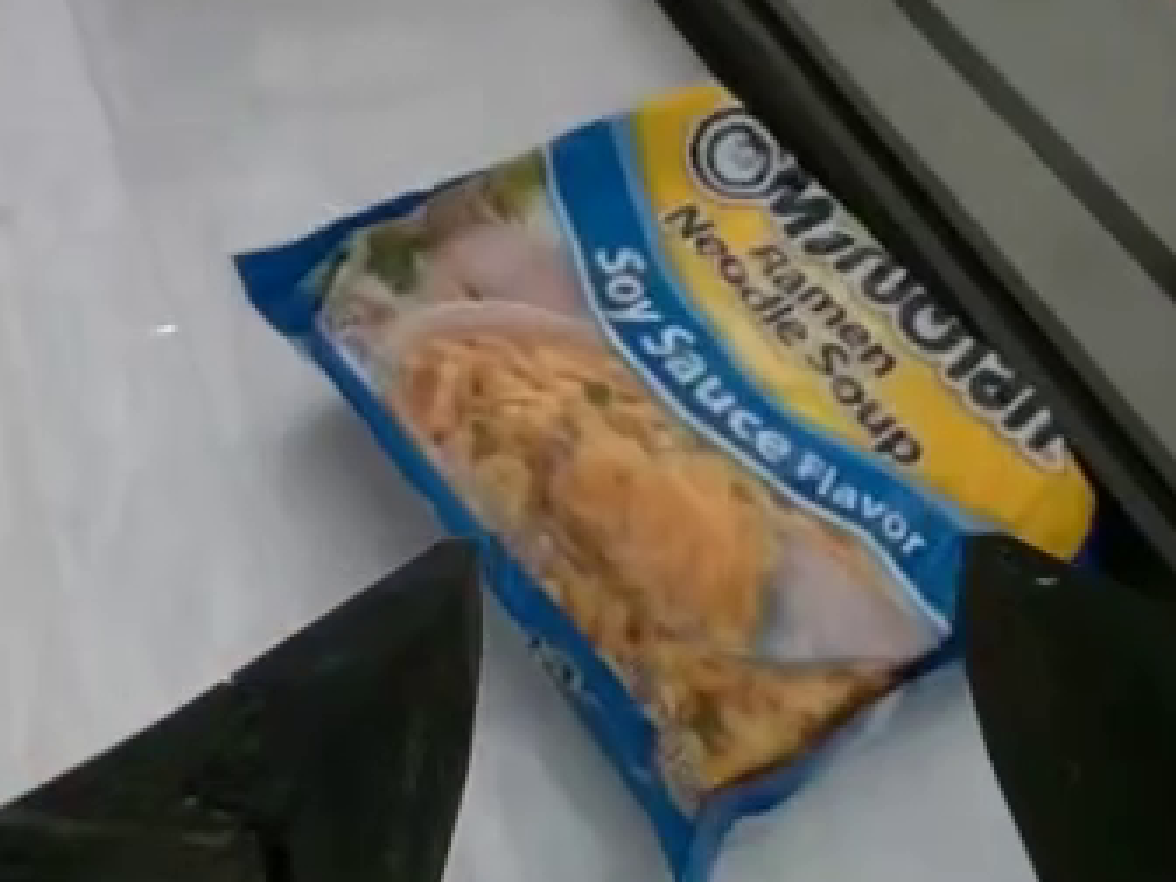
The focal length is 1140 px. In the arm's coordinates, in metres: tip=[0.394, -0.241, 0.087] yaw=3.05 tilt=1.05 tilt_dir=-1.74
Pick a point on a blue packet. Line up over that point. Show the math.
Blue packet: at (673, 484)
Where the gripper would land: (591, 868)
Gap right in the image ≈ 0.007 m
Gap up in the image ≈ 0.050 m
Image right, in the arm's axes = (cos(yaw), sin(yaw)) = (cos(3.05), sin(3.05)) = (-0.996, 0.091)
Image up, in the arm's axes = (-sin(yaw), cos(yaw)) = (-0.091, -0.996)
Move = gap right · image right + gap up · image up = 0.007 · (-0.996, 0.091) + 0.050 · (-0.091, -0.996) = (-0.012, -0.049) m
New position = tip + move = (0.394, -0.241) + (-0.012, -0.049) = (0.382, -0.290) m
Distance to move = √((-0.012)² + (-0.049)²) = 0.050 m
Already lined up (within 0.02 m)? 0.050 ≥ 0.02, so no
